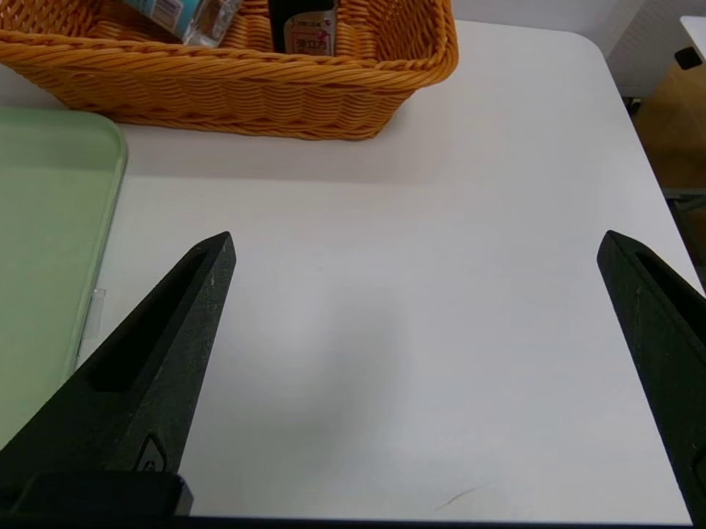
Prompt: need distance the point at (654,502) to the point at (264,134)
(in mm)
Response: Roughly 346 mm.

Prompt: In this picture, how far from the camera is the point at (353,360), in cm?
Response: It's about 28.0 cm away.

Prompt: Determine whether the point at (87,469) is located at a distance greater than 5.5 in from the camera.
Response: no

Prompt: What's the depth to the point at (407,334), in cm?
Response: Its depth is about 29.2 cm.

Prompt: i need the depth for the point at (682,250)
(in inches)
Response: Close to 14.0 in.

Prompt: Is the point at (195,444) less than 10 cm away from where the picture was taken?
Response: no

